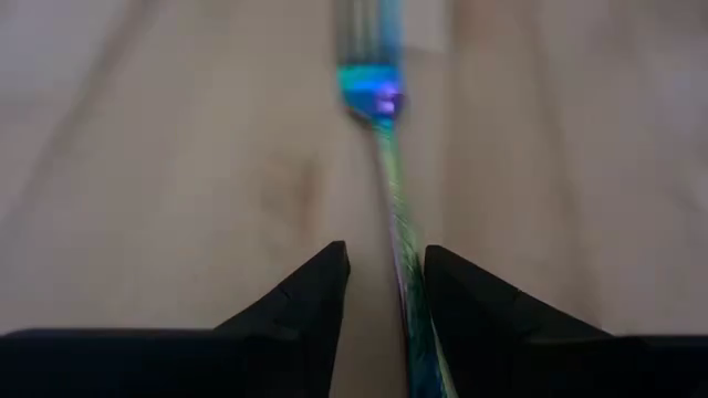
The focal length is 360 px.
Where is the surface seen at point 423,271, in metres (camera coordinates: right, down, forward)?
(0.020, 0.021, 0.110)

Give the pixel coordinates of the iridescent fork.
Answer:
[389, 166]

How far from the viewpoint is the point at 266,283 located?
4.36 inches

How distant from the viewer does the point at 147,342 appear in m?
0.034

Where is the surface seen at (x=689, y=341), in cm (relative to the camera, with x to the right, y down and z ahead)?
(3.3, 1.4, 3.6)

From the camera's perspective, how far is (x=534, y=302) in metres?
0.069

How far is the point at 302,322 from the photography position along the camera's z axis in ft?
0.204

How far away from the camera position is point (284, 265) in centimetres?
11.3

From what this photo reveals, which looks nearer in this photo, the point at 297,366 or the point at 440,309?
the point at 297,366

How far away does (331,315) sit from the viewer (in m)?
0.086

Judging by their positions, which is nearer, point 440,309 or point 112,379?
point 112,379

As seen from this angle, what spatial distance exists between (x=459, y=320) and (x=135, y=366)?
0.065 m

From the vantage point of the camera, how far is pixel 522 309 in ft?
0.217

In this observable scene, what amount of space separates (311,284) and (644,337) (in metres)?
0.057

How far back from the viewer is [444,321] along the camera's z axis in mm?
89

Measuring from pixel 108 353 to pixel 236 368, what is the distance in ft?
0.040
